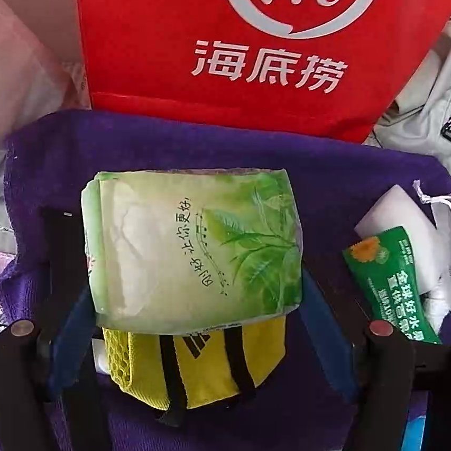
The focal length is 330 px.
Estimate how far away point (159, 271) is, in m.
0.098
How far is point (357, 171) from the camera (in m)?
0.243
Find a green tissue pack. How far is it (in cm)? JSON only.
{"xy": [201, 249], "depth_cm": 10.3}
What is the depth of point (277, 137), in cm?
22.9
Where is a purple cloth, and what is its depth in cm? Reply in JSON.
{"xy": [295, 419], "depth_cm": 14.9}
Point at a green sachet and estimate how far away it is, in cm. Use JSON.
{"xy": [380, 261], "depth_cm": 20.0}
